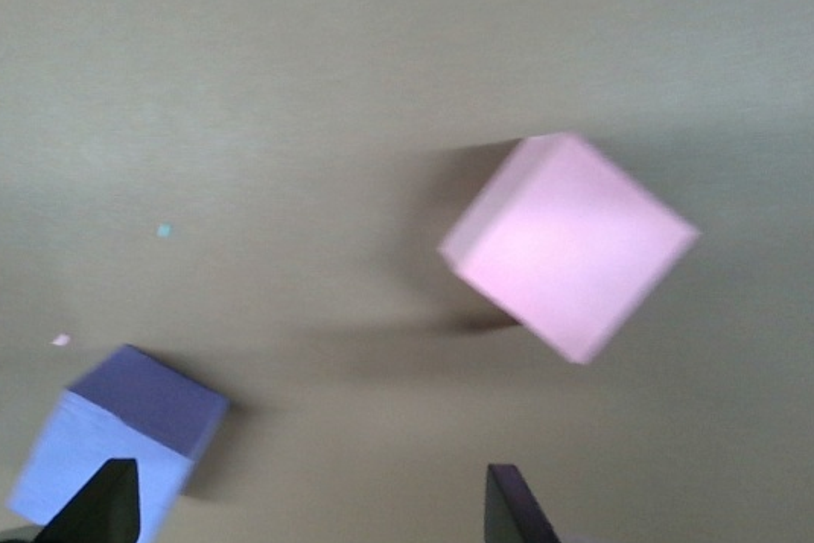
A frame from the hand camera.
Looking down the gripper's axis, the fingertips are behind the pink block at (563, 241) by 5.6 cm.
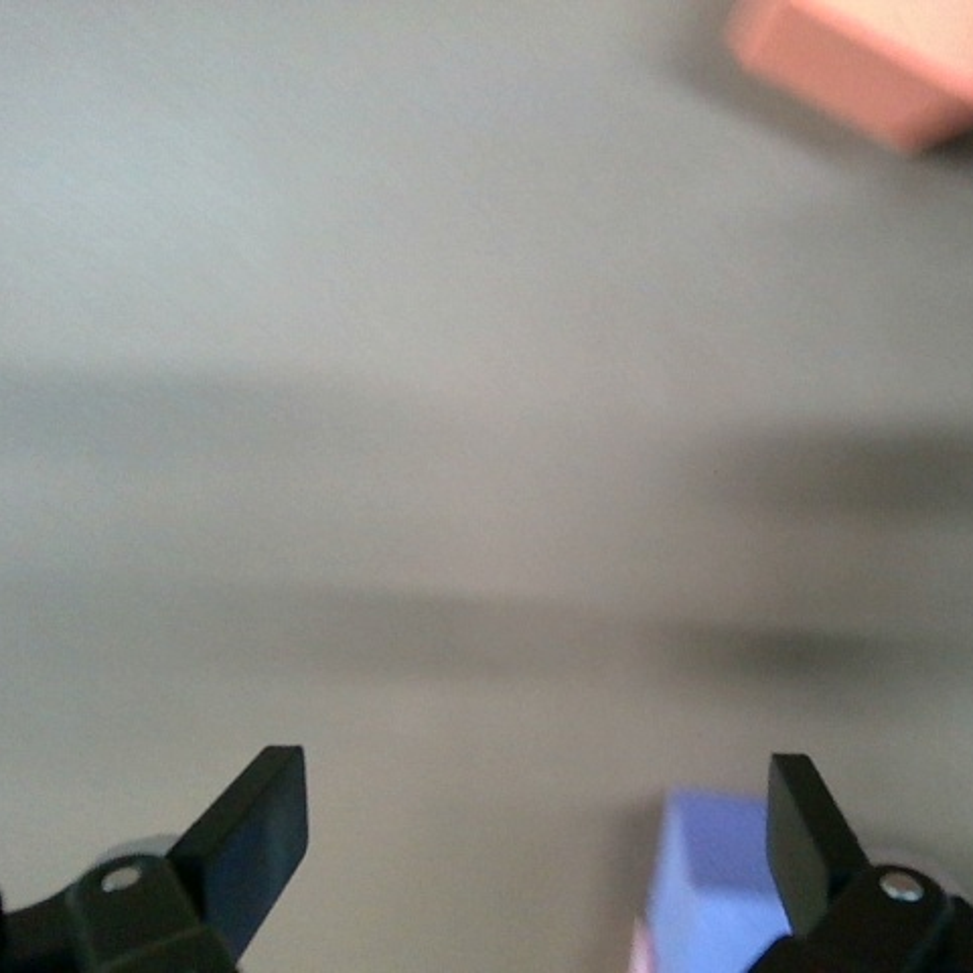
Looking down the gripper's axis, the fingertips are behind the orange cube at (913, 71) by 4.7 cm.
